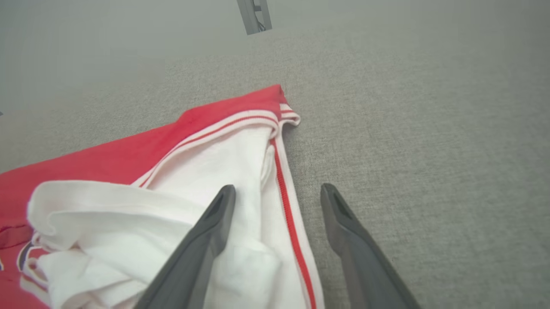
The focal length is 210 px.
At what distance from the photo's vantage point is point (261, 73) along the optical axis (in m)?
0.20

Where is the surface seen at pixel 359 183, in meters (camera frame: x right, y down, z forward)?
(0.045, 0.006, 0.112)

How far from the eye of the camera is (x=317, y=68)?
18.3 centimetres

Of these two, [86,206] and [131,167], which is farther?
[131,167]

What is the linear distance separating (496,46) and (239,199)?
0.24 m

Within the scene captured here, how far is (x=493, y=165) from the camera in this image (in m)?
0.10

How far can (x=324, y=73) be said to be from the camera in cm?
17.7

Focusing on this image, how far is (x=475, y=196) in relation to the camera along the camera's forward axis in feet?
0.32

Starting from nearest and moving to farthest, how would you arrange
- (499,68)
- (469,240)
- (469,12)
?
(469,240), (499,68), (469,12)

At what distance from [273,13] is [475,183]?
619 millimetres

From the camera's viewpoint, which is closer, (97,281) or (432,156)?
(97,281)

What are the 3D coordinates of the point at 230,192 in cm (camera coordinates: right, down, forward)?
(-2.0, 0.9, 9.7)

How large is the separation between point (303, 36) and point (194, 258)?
25.7 cm

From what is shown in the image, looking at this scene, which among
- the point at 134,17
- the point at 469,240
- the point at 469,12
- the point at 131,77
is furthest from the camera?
the point at 134,17

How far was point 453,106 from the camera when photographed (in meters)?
0.13

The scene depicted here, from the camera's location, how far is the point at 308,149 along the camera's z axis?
0.13 metres

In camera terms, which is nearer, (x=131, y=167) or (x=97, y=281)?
(x=97, y=281)

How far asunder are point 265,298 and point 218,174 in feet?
0.21

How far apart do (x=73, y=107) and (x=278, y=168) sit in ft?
1.03

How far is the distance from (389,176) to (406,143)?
26 millimetres

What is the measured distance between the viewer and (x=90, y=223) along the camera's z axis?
10.1 cm

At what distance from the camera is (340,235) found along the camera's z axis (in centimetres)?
7.7

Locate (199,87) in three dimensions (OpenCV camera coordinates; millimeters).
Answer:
(-74, -83, 207)
